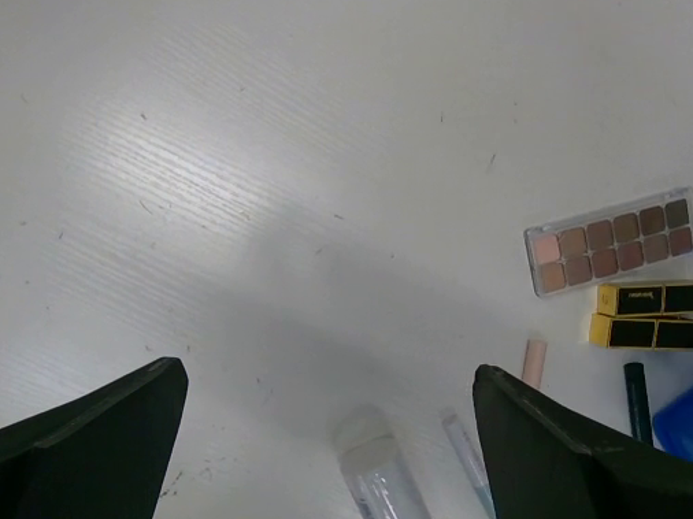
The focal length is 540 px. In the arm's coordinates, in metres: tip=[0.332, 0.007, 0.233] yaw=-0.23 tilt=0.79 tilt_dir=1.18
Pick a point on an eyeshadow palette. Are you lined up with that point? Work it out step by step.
Eyeshadow palette: pixel (577, 252)
Where the gripper would land if lowered straight down: (288, 303)
Gap right in the picture ≈ 0.205 m
Gap up in the picture ≈ 0.035 m
Picture right, in the arm's axes = (cos(yaw), sin(yaw)) = (cos(-0.23), sin(-0.23)) = (0.974, -0.228)
Picture up, in the arm's axes = (-sin(yaw), cos(yaw)) = (0.228, 0.974)
Move = gap right × picture right + gap up × picture up = 0.205 × (0.974, -0.228) + 0.035 × (0.228, 0.974) = (0.208, -0.013) m
New position = tip + move = (0.332, 0.007) + (0.208, -0.013) = (0.540, -0.006) m
Distance to move = √(0.208² + (-0.013)²) = 0.208 m
Lined up (within 0.02 m)? 0.208 ≥ 0.02, so no
